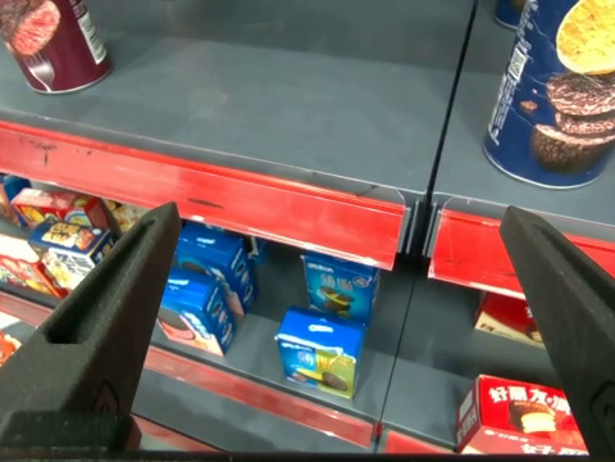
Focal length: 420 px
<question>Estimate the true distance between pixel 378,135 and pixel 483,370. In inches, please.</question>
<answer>16.5</answer>
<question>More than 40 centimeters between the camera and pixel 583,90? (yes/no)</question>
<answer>no</answer>
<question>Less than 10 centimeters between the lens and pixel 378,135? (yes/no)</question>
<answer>no</answer>
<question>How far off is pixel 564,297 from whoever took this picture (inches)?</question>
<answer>3.6</answer>
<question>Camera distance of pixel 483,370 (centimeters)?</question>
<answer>55.2</answer>
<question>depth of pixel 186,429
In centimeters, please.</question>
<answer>75.6</answer>
